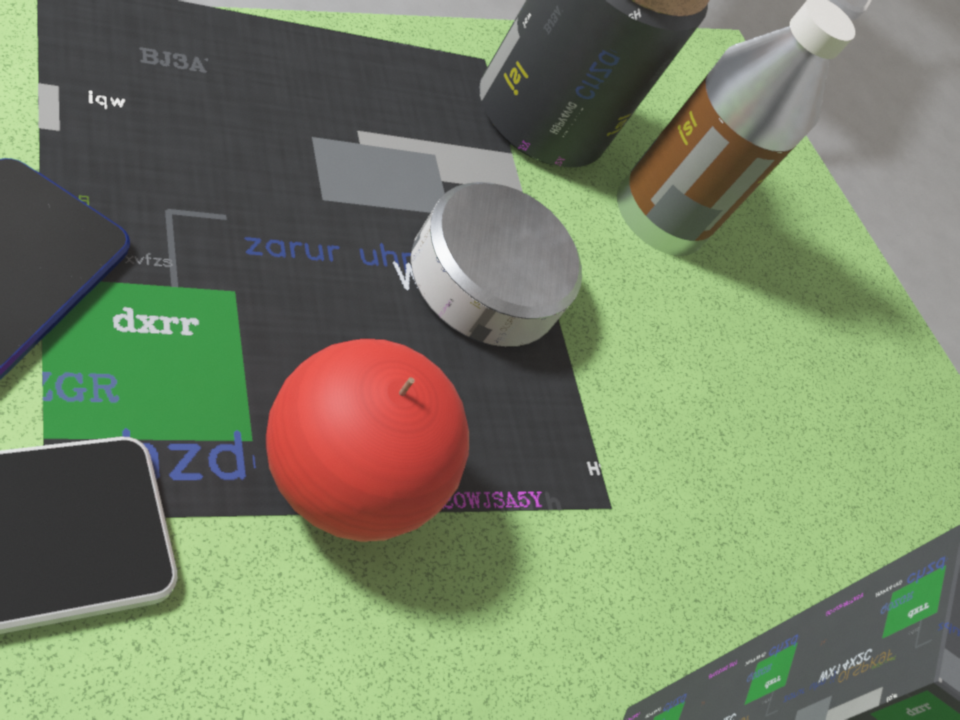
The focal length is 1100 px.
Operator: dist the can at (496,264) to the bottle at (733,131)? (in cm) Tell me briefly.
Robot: About 15.2 cm apart.
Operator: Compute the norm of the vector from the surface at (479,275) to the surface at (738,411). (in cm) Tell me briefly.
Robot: Straight line: 17.8 cm.
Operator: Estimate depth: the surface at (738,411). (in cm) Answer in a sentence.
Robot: The camera is 61.3 cm from the surface at (738,411).
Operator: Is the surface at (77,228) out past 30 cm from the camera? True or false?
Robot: True
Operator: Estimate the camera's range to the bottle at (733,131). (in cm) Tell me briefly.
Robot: 58.5 cm.
